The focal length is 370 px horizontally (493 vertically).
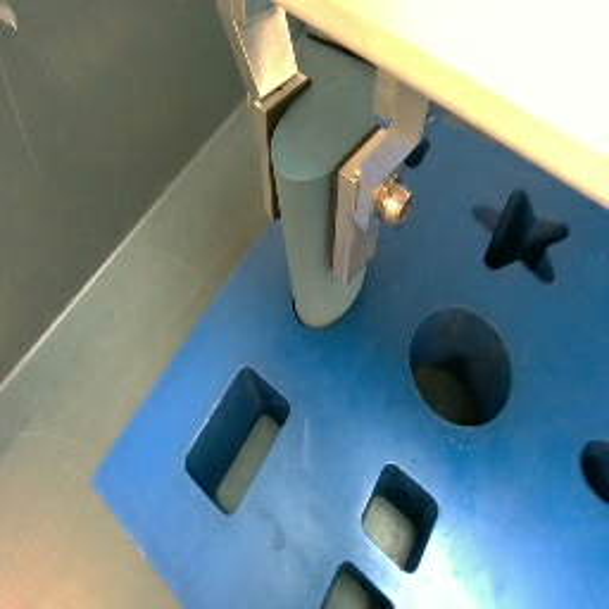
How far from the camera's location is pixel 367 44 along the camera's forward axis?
76 mm

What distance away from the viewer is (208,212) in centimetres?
27.9

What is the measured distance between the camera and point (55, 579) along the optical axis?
0.187 metres

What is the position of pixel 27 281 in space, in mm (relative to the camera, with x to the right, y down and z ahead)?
(-171, -11, 232)

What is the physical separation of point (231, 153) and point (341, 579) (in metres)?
0.241

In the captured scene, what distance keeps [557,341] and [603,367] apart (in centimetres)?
1.8

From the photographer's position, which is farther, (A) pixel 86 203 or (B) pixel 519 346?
(A) pixel 86 203

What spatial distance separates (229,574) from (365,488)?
2.21 inches

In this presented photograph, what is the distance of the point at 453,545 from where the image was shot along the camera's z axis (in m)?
0.133

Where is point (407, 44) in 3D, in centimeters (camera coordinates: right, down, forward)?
(2.1, -3.7, 7.0)

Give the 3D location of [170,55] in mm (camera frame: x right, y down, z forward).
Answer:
(-94, -137, 271)

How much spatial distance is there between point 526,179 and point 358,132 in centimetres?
13.2

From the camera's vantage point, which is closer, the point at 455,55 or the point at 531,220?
the point at 455,55

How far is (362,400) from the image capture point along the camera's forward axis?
0.158 metres

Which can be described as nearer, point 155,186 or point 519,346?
point 519,346

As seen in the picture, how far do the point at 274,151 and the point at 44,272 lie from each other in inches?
7.86

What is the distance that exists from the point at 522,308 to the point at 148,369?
0.677 ft

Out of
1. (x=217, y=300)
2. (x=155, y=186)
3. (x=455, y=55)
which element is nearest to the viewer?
(x=455, y=55)

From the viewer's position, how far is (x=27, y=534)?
7.77 inches

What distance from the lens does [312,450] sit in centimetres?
15.2

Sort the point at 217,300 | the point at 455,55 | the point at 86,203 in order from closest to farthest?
the point at 455,55, the point at 217,300, the point at 86,203

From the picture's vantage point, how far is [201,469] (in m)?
0.172

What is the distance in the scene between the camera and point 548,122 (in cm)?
5.9
